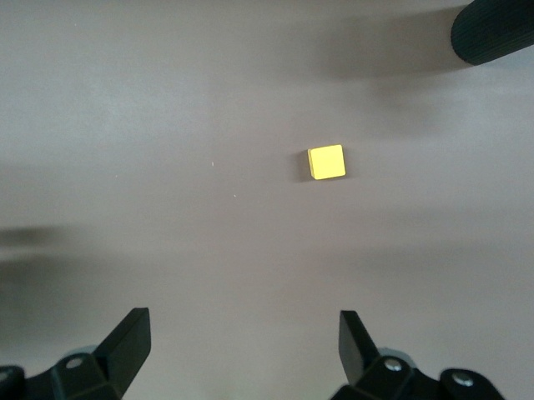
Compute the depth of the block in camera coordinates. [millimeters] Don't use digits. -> Five hundred thirteen millimetres.
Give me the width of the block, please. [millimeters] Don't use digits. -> Fifty-four millimetres.
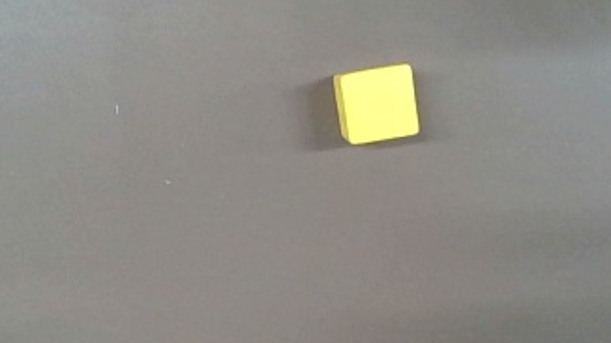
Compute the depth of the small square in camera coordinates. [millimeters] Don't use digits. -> Five hundred five millimetres.
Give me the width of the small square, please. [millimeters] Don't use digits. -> Fifty-five millimetres.
